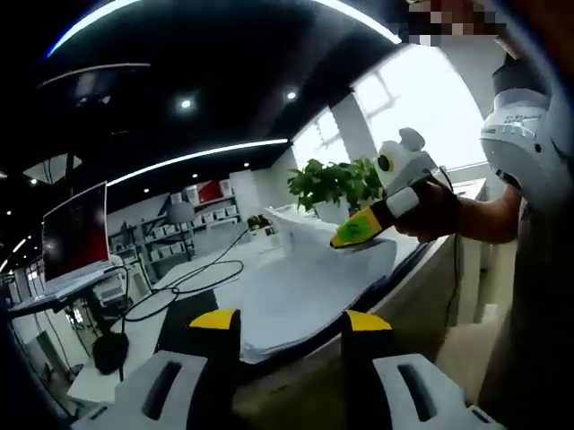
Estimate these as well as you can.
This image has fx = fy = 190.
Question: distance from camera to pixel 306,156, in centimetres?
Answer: 413.0 cm.

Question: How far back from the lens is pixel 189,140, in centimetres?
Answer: 315.7 cm.

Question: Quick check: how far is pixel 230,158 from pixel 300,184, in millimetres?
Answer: 4530 mm.

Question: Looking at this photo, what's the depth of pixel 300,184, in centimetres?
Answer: 81.6 cm.

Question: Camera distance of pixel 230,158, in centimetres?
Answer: 469.2 cm.

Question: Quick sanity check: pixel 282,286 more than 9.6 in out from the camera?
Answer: Yes.

